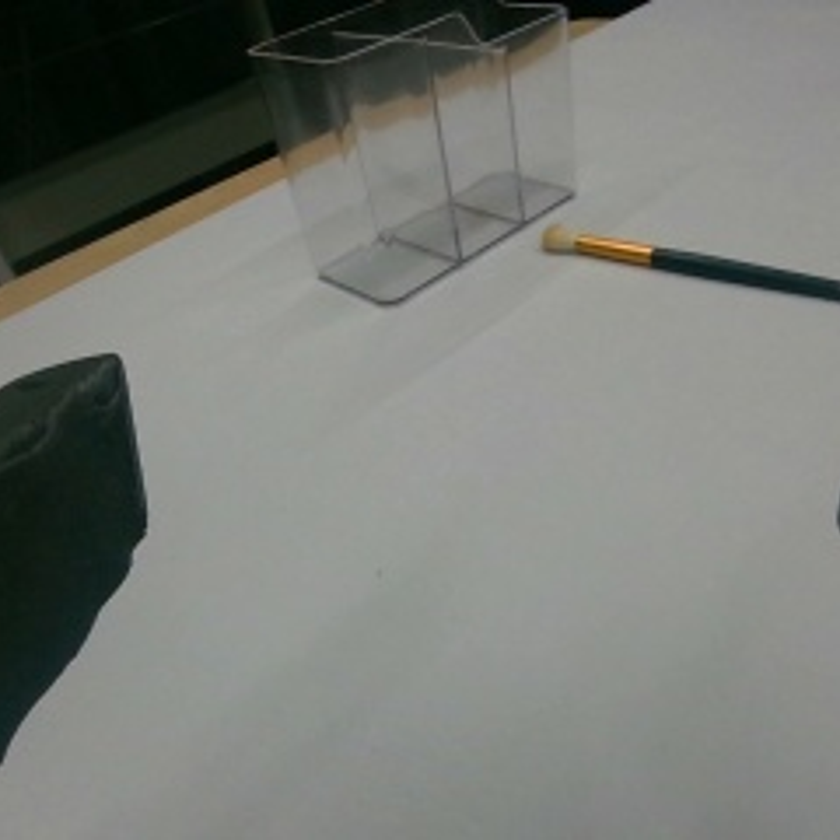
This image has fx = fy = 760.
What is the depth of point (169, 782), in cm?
17.5
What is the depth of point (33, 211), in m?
1.586
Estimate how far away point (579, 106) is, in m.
0.487
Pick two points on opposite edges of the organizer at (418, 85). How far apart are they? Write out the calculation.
Real size ≈ 13.2 cm
Edge pixels: (288, 180), (567, 100)
Apparent size = sqrt((567 - 288)^2 + (180 - 100)^2) = 290 px
